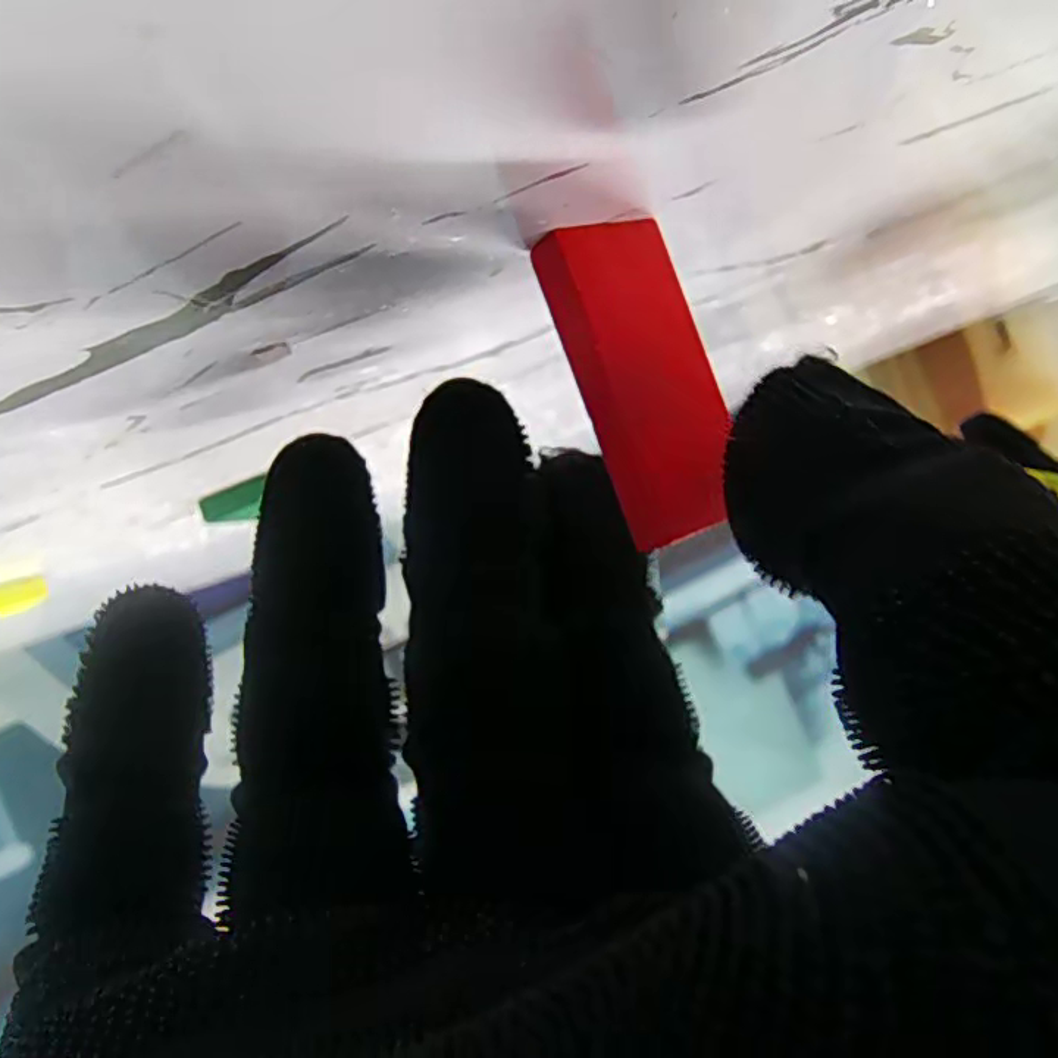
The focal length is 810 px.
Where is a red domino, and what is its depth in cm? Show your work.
Position in the image: (601, 262)
Endpoints: (589, 226), (700, 529)
Apparent size = √((700 - 589)² + (529 - 226)²) = 323 px
True size ≈ 4.0 cm
Depth = focal length · true size / apparent size = 810 · 4.0 / 323 = 10.0 cm
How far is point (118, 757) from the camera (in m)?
0.109
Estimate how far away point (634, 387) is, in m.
0.098
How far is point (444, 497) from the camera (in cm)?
10.1
